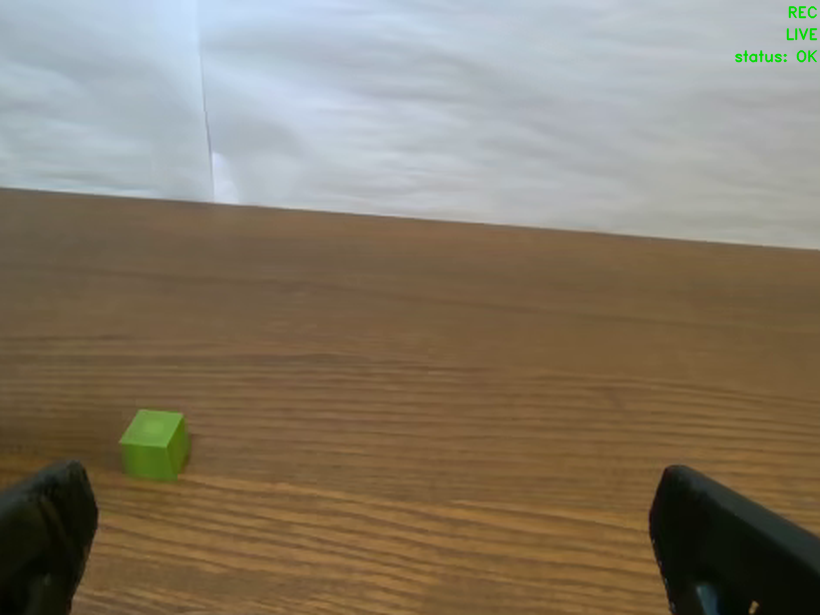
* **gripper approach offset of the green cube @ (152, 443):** 6.2 inches.
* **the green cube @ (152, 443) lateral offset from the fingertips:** 4.7 inches left.
